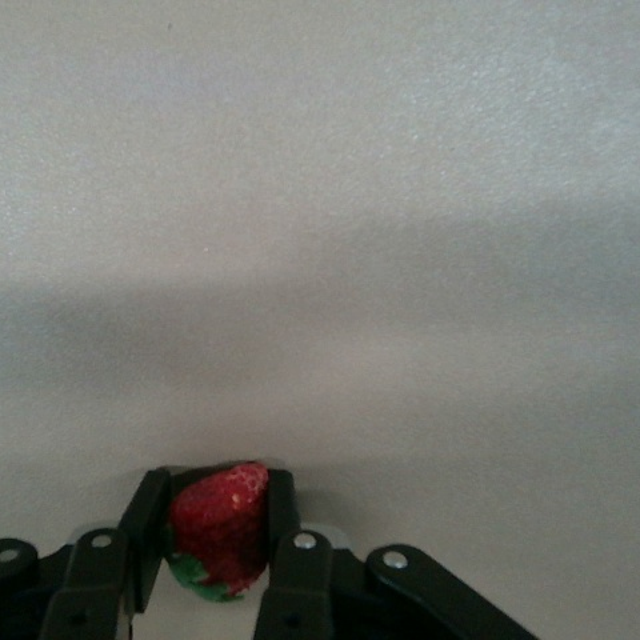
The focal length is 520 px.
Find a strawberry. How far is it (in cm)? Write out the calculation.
Position in the image: (216, 516)
Edges: (217, 474), (217, 600)
Size in pixels = 600 − 474 = 126 px
Real size ≈ 3.4 cm
Depth = focal length × real size ÷ size in pixels = 520 × 3.4 ÷ 126 = 14.0 cm
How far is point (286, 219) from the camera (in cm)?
13.8
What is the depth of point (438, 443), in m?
0.146
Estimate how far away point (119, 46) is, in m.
0.132
